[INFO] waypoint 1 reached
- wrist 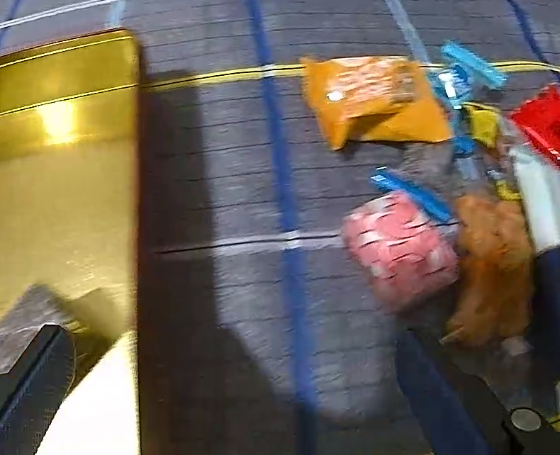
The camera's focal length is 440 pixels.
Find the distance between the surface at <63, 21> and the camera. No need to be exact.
In this image, the depth of the surface at <63, 21> is roughly 0.28m.
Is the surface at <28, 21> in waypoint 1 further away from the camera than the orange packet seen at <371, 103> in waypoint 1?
Yep.
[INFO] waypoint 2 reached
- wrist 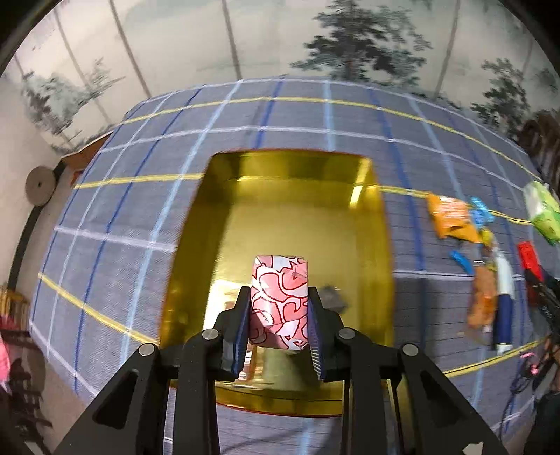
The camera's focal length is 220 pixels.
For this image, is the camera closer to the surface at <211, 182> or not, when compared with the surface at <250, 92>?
Yep.
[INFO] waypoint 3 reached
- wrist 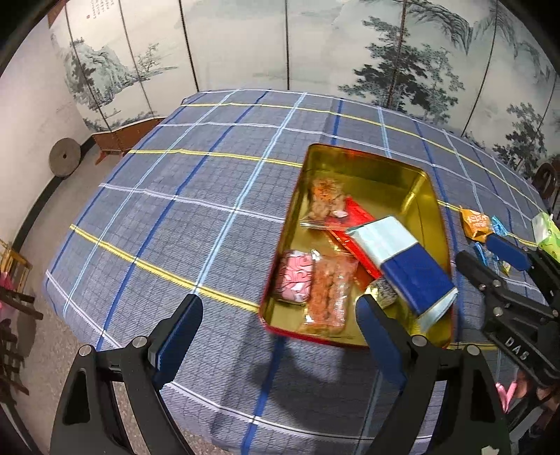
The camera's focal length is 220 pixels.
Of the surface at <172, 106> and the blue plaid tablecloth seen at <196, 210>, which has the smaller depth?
Of the surface at <172, 106> and the blue plaid tablecloth seen at <196, 210>, the one in front from the camera's view is the blue plaid tablecloth seen at <196, 210>.
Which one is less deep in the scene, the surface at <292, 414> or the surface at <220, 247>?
Between the surface at <292, 414> and the surface at <220, 247>, the one closer to the camera is the surface at <292, 414>.
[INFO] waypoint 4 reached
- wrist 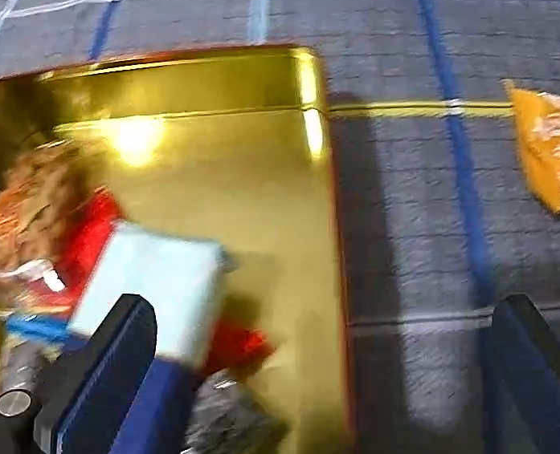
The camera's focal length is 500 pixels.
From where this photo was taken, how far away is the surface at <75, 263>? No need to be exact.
Measured from the camera, the surface at <75, 263> is 0.20m away.
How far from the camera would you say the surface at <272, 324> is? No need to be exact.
The surface at <272, 324> is at a depth of 0.20m.
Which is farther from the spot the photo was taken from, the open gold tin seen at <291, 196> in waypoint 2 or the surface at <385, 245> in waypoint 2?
Seen from the camera, of the open gold tin seen at <291, 196> in waypoint 2 and the surface at <385, 245> in waypoint 2 the further one is the open gold tin seen at <291, 196> in waypoint 2.
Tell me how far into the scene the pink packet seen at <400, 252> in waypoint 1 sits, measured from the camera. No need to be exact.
The picture puts the pink packet seen at <400, 252> in waypoint 1 at a depth of 0.18m.
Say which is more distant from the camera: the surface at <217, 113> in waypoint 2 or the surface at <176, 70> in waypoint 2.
Comparing the surface at <217, 113> in waypoint 2 with the surface at <176, 70> in waypoint 2, the object at greater depth is the surface at <176, 70> in waypoint 2.
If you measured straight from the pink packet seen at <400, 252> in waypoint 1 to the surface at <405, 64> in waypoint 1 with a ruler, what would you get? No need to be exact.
The pink packet seen at <400, 252> in waypoint 1 and the surface at <405, 64> in waypoint 1 are 0.10m apart.
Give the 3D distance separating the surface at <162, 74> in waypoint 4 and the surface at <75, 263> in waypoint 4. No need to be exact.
The straight-line distance between the surface at <162, 74> in waypoint 4 and the surface at <75, 263> in waypoint 4 is 0.10m.
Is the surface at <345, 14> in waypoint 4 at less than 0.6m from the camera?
Yep.
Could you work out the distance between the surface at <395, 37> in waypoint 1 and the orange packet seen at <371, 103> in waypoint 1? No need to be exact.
Taking depth into account, the surface at <395, 37> in waypoint 1 and the orange packet seen at <371, 103> in waypoint 1 are 0.10m apart.
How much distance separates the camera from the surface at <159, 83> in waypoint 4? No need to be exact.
The camera is separated from the surface at <159, 83> in waypoint 4 by 0.23m.
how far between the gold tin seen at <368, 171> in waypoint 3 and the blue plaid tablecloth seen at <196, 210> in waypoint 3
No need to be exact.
The segment joining the gold tin seen at <368, 171> in waypoint 3 and the blue plaid tablecloth seen at <196, 210> in waypoint 3 has a length of 0.25m.
